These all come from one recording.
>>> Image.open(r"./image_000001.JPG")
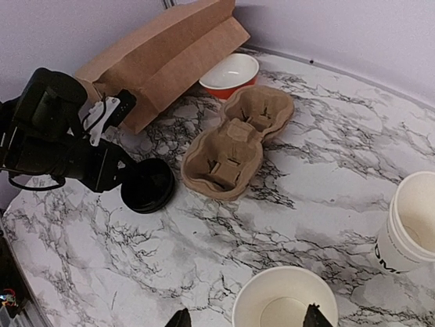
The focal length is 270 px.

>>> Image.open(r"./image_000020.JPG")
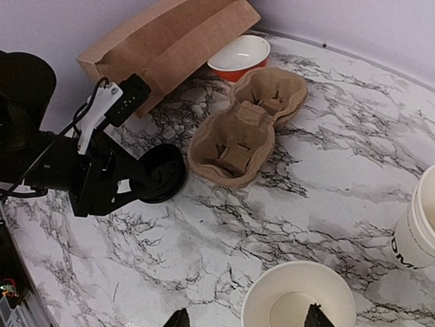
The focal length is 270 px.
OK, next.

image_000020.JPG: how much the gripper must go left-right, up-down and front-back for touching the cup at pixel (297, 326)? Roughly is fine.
Right 2 inches, down 7 inches and forward 5 inches
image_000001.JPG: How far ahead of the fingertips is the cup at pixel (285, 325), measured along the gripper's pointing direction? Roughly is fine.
About 5 inches
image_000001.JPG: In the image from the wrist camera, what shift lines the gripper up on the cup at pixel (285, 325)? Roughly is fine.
Right 2 inches and down 7 inches
